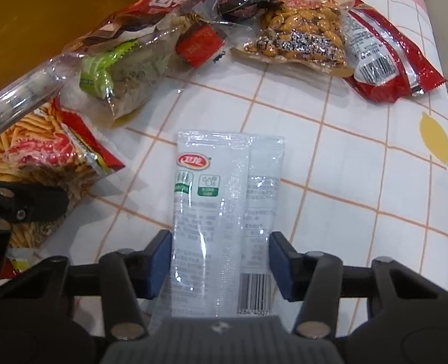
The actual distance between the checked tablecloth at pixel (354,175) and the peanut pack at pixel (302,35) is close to 10.5 centimeters.
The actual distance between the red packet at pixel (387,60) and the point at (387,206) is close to 10.7 centimeters.
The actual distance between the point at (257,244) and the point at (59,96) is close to 13.9 centimeters.
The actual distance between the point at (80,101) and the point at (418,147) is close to 22.8 centimeters.
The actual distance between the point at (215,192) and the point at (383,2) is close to 28.3 centimeters.
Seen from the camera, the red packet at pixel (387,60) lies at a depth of 19.9 centimeters.
